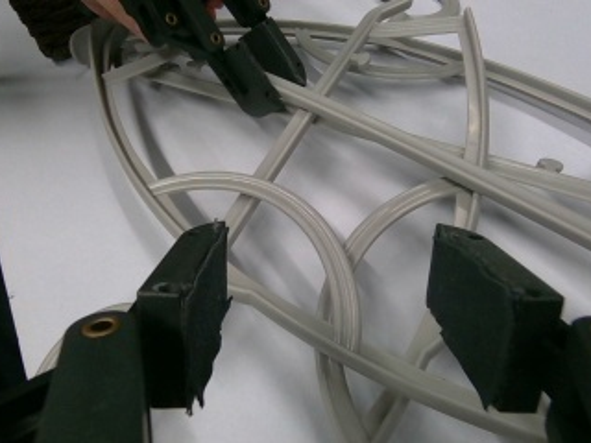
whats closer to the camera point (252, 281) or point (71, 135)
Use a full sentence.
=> Of point (252, 281) and point (71, 135), the shallower in depth is point (252, 281).
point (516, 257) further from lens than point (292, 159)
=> no
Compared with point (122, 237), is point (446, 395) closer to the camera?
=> yes
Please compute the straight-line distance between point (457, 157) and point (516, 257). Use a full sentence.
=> In the real scene, point (457, 157) and point (516, 257) are separated by 2.0 inches, point to point.
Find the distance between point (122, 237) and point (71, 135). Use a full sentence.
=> Taking depth into account, point (122, 237) and point (71, 135) are 4.1 inches apart.
